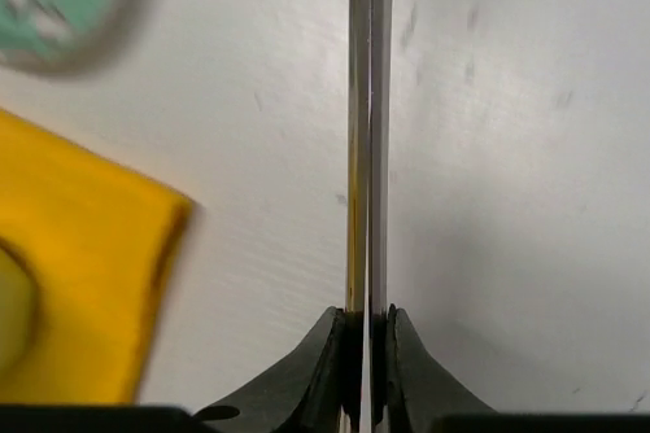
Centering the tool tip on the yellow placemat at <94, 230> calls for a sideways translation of 0.114 m left.
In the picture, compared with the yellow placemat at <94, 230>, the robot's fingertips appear lower.
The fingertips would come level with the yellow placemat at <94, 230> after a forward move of 0.057 m.
